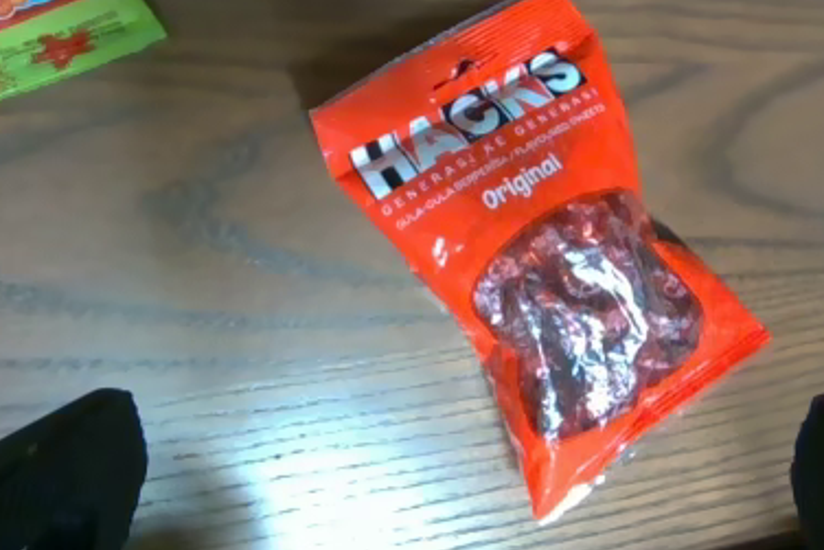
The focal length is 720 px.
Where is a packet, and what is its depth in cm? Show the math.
Location: (474, 141)
Opposite edges: (427, 43), (654, 423)
Size in the image = sqrt((654 - 427)^2 + (423 - 43)^2) = 443 px
Real size ≈ 15.8 cm
Distance = focal length * real size / size in the image = 720 * 15.8 / 443 = 25.7 cm
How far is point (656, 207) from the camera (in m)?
0.291
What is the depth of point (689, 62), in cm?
29.8
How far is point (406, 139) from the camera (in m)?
0.243
